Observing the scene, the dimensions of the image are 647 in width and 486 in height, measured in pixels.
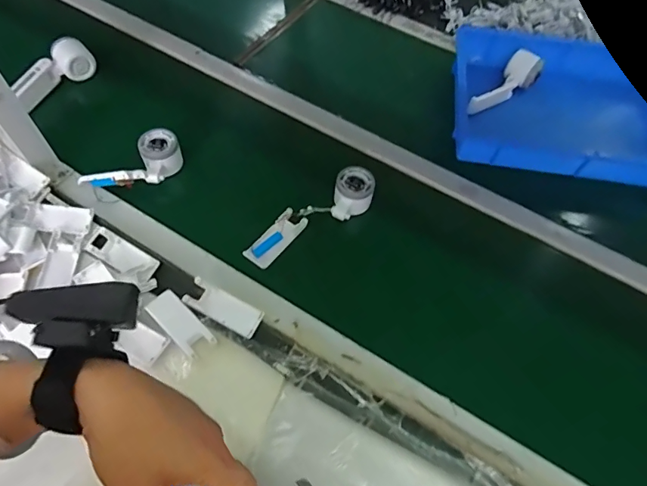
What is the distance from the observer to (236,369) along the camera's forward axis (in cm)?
54.7

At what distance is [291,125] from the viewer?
2.725 ft

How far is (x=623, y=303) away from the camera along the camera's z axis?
71.4 centimetres

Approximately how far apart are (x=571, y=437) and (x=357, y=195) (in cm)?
45.6

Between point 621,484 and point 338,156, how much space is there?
0.638 meters

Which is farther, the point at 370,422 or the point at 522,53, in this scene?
the point at 522,53

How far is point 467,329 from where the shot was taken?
0.806m

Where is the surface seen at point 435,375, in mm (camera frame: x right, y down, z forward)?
(198, 234, 785)

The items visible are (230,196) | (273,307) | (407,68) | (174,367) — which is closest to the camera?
(174,367)

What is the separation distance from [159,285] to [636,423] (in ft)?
2.177

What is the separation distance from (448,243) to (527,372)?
0.886ft

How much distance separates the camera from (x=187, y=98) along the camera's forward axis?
2.716 ft

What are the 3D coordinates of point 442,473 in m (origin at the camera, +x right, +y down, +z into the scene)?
(0.135, 0.262, 0.507)

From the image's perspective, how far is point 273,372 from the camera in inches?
21.76

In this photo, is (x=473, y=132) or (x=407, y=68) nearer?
(x=473, y=132)

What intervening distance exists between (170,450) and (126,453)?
24 mm

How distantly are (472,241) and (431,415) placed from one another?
0.406m

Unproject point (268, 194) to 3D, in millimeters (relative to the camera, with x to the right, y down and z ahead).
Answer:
(-103, -90, 835)

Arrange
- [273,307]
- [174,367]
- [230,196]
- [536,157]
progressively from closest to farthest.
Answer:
1. [174,367]
2. [273,307]
3. [536,157]
4. [230,196]

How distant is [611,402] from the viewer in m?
0.633

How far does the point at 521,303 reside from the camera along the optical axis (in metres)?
0.786

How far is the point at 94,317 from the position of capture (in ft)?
0.892
